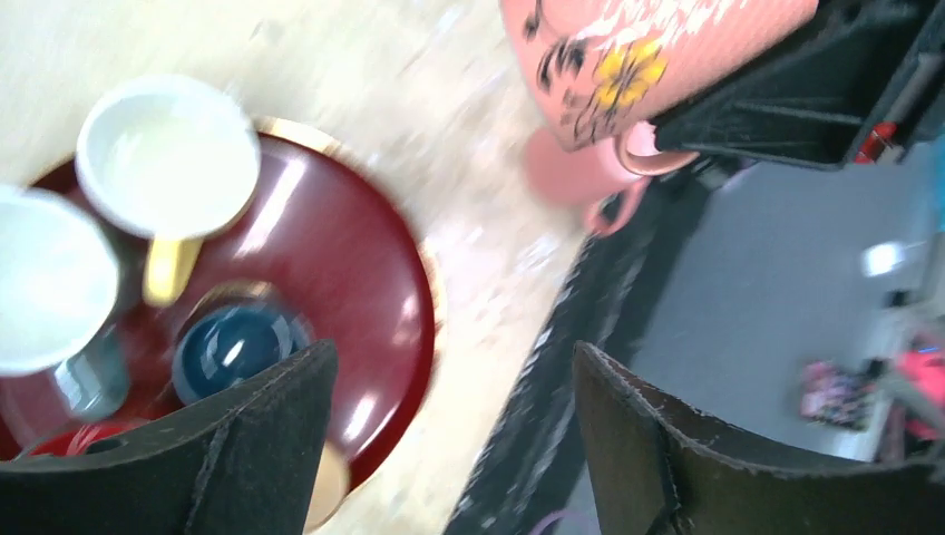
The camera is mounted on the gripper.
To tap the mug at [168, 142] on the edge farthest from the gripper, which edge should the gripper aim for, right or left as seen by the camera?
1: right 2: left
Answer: 2
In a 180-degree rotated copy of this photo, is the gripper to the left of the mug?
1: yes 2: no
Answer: 1
